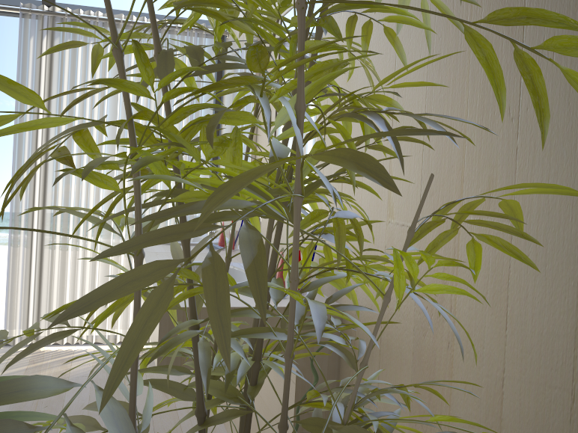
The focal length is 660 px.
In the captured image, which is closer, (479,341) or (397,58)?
(479,341)

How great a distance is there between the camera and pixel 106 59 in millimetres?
4096

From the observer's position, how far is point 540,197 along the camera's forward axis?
107cm

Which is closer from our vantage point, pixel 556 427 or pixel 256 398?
pixel 556 427

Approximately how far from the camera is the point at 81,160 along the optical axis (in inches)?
162

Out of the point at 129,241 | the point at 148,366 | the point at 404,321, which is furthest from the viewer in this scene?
the point at 148,366

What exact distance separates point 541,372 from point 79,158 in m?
3.56

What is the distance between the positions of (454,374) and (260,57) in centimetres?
100

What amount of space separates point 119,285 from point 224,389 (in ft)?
1.29

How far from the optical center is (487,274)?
1.22 metres

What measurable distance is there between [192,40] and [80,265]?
5.23 ft

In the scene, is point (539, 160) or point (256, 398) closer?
point (539, 160)

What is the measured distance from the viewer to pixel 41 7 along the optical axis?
400 centimetres

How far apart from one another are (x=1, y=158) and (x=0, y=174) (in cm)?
34

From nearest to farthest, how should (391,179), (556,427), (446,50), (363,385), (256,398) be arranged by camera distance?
(391,179), (363,385), (556,427), (446,50), (256,398)

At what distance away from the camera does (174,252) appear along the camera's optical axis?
1030mm

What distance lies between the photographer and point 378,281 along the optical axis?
934 millimetres

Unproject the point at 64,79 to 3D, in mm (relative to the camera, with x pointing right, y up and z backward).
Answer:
(-1372, 837, -4044)

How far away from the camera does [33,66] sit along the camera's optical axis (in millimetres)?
4051

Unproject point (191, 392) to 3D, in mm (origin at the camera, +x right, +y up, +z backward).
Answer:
(-123, -222, -853)

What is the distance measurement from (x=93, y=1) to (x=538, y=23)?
1467cm

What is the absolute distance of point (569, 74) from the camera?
0.50 metres

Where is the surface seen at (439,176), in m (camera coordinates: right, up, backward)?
(0.32, 0.09, -1.41)
